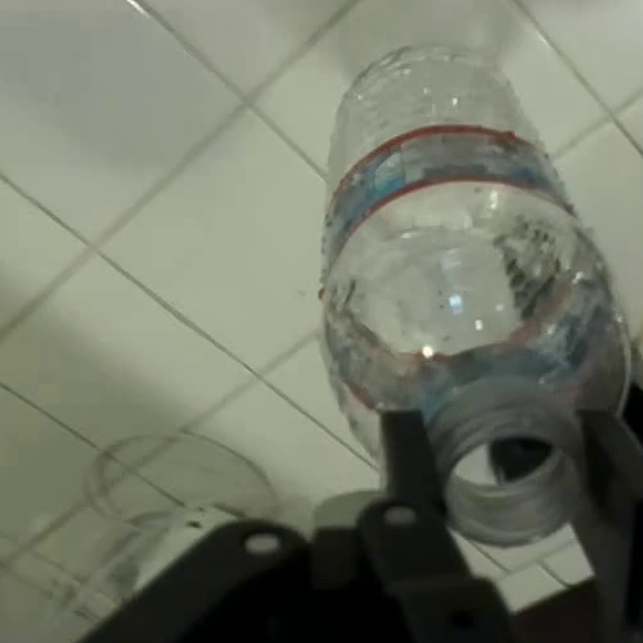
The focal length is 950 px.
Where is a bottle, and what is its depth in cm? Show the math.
Location: (453, 274)
Edge pixels: (329, 369), (588, 230)
Span in the image = √((588 − 329)² + (369 − 230)²) = 294 px
Actual span ≈ 6.1 cm
Distance from the camera = focal length × actual span / span in the image = 950 × 6.1 / 294 = 19.7 cm
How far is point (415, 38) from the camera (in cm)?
39.2
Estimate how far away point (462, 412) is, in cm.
17.0
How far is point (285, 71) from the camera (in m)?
0.40
